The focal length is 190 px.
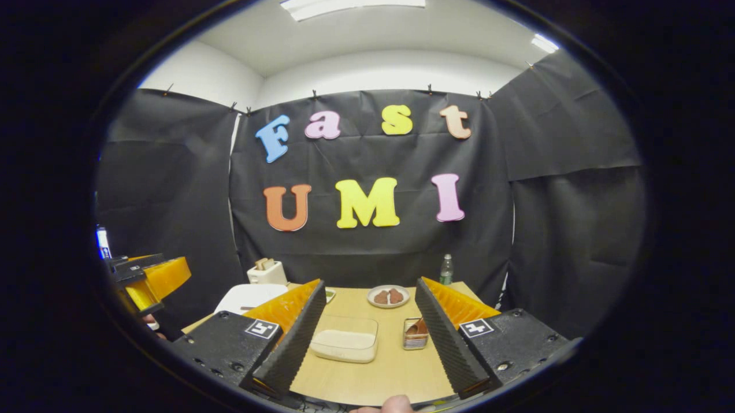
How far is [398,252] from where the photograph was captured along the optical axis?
3.348ft

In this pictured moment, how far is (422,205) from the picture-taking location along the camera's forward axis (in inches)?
41.51

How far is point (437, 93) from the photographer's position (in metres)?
1.176

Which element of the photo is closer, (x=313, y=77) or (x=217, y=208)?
(x=217, y=208)

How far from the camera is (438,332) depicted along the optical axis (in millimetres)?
75

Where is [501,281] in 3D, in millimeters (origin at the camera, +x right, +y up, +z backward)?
(907, -566, -919)

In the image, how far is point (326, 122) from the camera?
3.681 feet

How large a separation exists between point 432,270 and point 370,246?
0.403 meters

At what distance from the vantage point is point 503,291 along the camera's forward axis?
2.982ft

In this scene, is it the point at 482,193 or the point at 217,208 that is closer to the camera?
the point at 217,208

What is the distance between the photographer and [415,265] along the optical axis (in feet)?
3.283

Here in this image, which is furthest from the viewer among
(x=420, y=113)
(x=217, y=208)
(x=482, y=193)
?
(x=420, y=113)

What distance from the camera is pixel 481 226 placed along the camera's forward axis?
3.256 feet

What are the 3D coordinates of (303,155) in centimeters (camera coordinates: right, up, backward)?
(-41.2, 37.5, -110.1)

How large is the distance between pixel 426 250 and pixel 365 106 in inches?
45.38

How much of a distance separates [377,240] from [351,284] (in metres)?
0.342

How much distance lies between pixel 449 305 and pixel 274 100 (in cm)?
181.5

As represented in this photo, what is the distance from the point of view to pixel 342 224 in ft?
3.513

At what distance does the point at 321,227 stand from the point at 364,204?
0.979 ft

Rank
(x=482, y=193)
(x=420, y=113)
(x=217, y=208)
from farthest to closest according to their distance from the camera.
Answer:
(x=420, y=113) → (x=482, y=193) → (x=217, y=208)

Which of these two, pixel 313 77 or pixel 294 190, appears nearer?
pixel 294 190

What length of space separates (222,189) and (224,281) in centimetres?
65.0

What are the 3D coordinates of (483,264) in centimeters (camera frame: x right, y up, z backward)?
(72.8, -40.7, -95.1)
